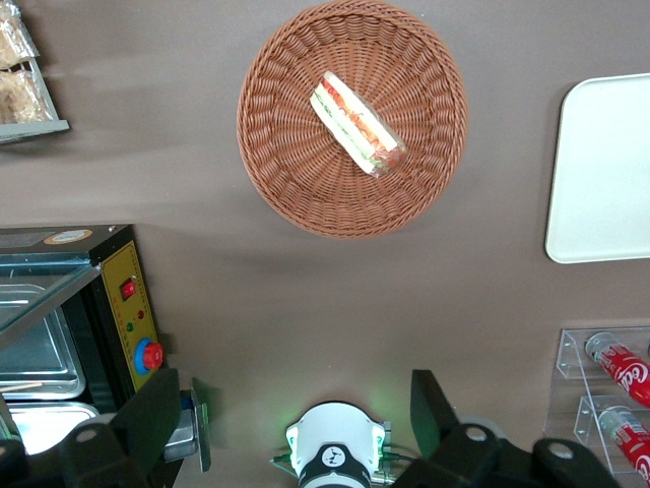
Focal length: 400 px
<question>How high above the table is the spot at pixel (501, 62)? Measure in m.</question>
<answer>It's 0.000 m up.</answer>
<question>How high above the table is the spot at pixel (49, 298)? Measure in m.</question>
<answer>It's 0.198 m up.</answer>
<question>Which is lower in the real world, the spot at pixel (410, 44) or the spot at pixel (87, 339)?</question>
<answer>The spot at pixel (410, 44) is lower.</answer>
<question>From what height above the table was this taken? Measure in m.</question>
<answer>It's 0.579 m up.</answer>
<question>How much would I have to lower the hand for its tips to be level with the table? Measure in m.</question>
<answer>The drop is 0.446 m.</answer>
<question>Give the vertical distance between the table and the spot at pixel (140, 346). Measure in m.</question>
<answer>It's 0.074 m up.</answer>
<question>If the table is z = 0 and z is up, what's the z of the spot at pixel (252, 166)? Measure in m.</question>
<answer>Its height is 0.056 m.</answer>
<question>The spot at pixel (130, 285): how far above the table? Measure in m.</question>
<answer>It's 0.055 m up.</answer>
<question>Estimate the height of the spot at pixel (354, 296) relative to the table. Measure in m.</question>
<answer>It's 0.000 m up.</answer>
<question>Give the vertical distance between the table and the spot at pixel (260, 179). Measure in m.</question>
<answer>It's 0.055 m up.</answer>
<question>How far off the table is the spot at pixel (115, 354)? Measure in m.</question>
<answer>It's 0.120 m up.</answer>
